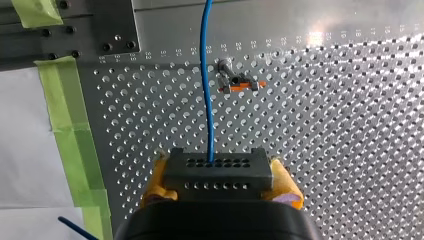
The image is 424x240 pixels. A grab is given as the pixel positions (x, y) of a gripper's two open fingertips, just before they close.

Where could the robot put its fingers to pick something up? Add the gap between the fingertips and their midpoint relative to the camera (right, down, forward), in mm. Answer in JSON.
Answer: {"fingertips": [[235, 65], [238, 97]], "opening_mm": 30, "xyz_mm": [22, -43, 279]}

